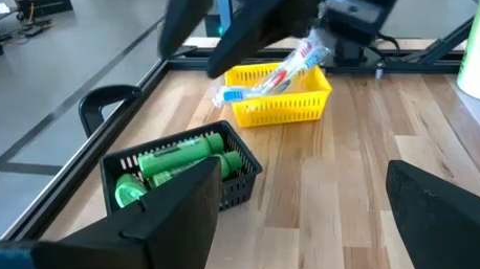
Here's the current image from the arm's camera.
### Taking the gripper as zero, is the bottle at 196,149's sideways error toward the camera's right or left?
left

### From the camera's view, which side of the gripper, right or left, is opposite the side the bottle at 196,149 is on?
right

